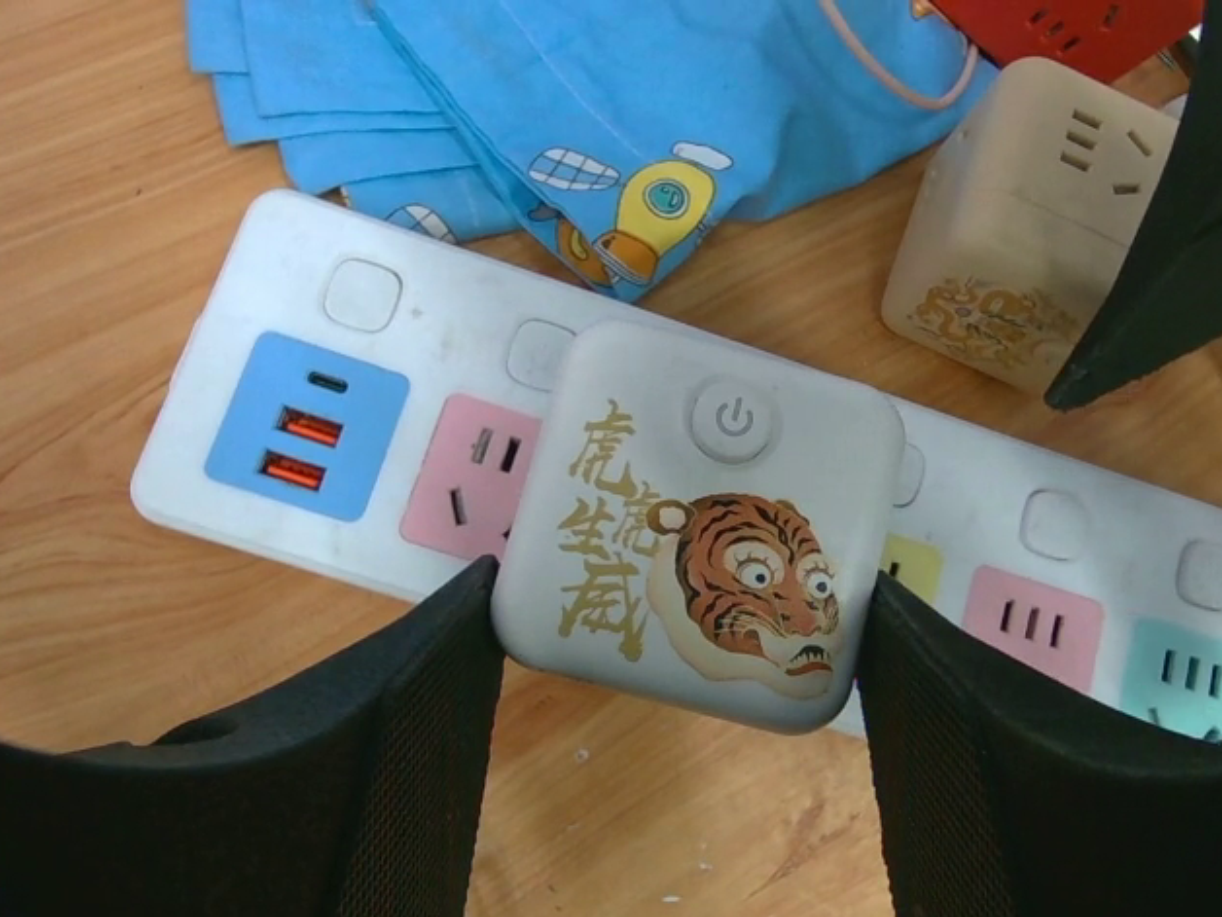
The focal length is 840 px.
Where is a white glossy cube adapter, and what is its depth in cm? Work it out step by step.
Position in the image: (707, 505)
Endpoints: (657, 699), (748, 350)
Size in the image = sqrt((748 - 657)**2 + (699 - 350)**2) = 361 px
Physical size ~ 5.4 cm
Distance = focal length * physical size / size in the image = 840 * 5.4 / 361 = 12.6 cm
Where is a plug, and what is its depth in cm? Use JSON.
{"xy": [1038, 183], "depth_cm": 19.3}
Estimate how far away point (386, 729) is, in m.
0.09
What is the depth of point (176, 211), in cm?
21.4
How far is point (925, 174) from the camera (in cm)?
25.5
